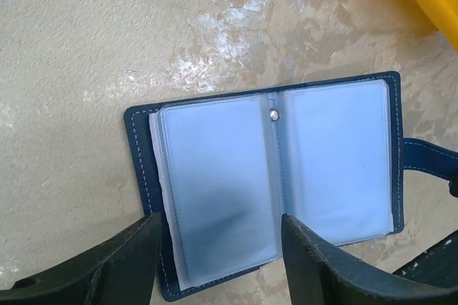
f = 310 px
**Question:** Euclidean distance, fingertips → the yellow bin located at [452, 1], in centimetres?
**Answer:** 18.5 cm

